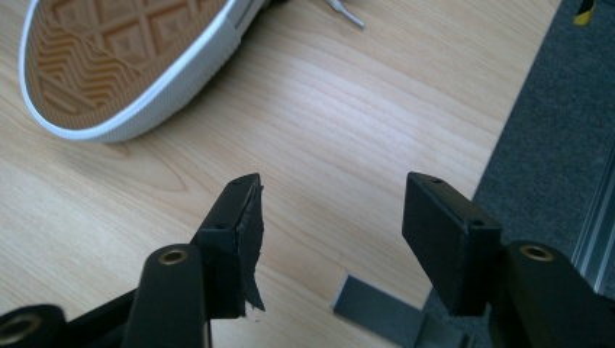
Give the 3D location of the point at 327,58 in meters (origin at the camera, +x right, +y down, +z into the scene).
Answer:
(0.013, -0.073, 0.199)

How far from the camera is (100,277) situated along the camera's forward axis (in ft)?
0.53

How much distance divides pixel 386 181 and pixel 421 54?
0.09m

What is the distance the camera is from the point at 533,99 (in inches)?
36.81

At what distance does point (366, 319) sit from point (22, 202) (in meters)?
0.20

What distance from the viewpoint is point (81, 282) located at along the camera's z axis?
16.2 centimetres

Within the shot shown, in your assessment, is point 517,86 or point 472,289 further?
point 517,86

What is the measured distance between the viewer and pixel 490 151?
0.611 feet

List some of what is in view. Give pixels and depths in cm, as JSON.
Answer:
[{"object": "tan sole", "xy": [116, 50], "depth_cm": 14.5}]

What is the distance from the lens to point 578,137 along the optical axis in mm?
904

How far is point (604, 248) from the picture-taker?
2.706 feet

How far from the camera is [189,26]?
141 millimetres

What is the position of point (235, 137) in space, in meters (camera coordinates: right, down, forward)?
(-0.042, -0.021, 0.184)

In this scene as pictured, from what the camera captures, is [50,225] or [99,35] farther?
[50,225]

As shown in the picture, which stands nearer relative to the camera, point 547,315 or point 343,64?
point 547,315

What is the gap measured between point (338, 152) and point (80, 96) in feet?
0.44

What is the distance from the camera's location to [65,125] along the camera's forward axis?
5.96 inches

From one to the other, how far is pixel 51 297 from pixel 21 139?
0.09 meters
